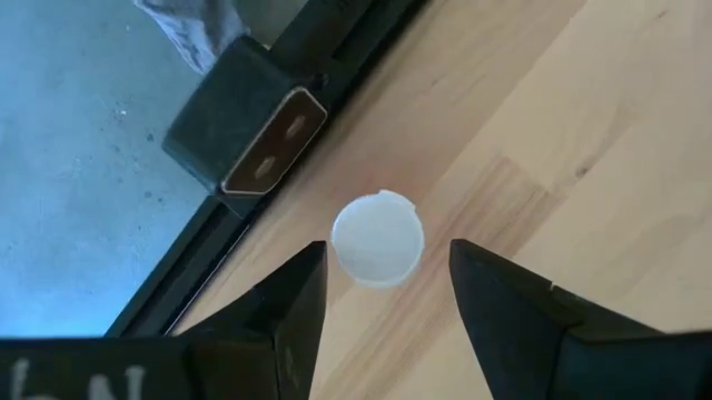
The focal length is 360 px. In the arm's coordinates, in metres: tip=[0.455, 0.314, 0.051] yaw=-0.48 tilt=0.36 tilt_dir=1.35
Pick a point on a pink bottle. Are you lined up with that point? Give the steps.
Pink bottle: at (378, 238)
Going straight down, the gripper lands at: (388, 257)
Error right in the image ≈ -0.002 m
Error up in the image ≈ 0.007 m
Image right, in the arm's axes = (cos(yaw), sin(yaw)) = (cos(-0.48), sin(-0.48)) = (0.887, -0.462)
Image up, in the arm's axes = (-sin(yaw), cos(yaw)) = (0.462, 0.887)
Move = error right * image right + error up * image up = -0.002 * (0.887, -0.462) + 0.007 * (0.462, 0.887) = (0.001, 0.007) m
New position = tip + move = (0.455, 0.314) + (0.001, 0.007) = (0.456, 0.321) m
Distance to move = sqrt(0.001^2 + 0.007^2) = 0.007 m
Lined up (within 0.02 m)? 0.007 < 0.02, so yes
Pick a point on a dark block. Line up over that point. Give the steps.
Dark block: at (246, 133)
Going straight down, the gripper lands at: (388, 257)
Error right in the image ≈ -0.042 m
Error up in the image ≈ 0.037 m
Image right, in the arm's axes = (cos(yaw), sin(yaw)) = (cos(-0.48), sin(-0.48)) = (0.887, -0.462)
Image up, in the arm's axes = (-sin(yaw), cos(yaw)) = (0.462, 0.887)
Move = error right * image right + error up * image up = -0.042 * (0.887, -0.462) + 0.037 * (0.462, 0.887) = (-0.020, 0.052) m
New position = tip + move = (0.455, 0.314) + (-0.020, 0.052) = (0.435, 0.366) m
Distance to move = sqrt((-0.020)^2 + 0.052^2) = 0.056 m
Lined up already (within 0.02 m)? 0.056 >= 0.02, so no
